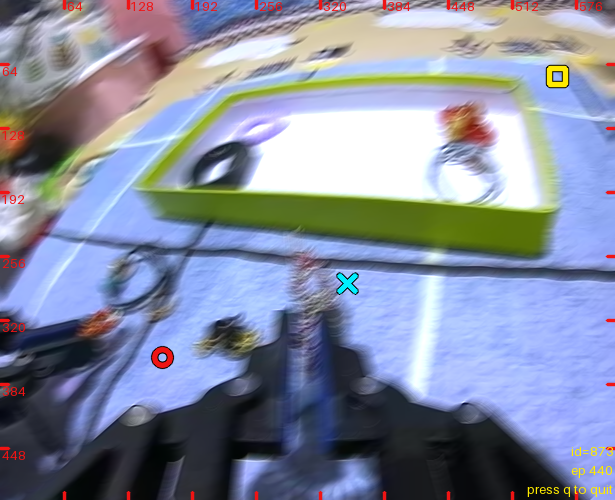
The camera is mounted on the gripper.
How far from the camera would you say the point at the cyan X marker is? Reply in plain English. The point at the cyan X marker appears at a camera distance of 16.4 cm.
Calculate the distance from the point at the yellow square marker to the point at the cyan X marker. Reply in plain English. The Euclidean distance from the point at the yellow square marker to the point at the cyan X marker measures 31.9 cm.
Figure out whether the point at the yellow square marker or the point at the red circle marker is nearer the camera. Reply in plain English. Between the point at the red circle marker and the point at the yellow square marker, the one that comes first in depth is the point at the red circle marker.
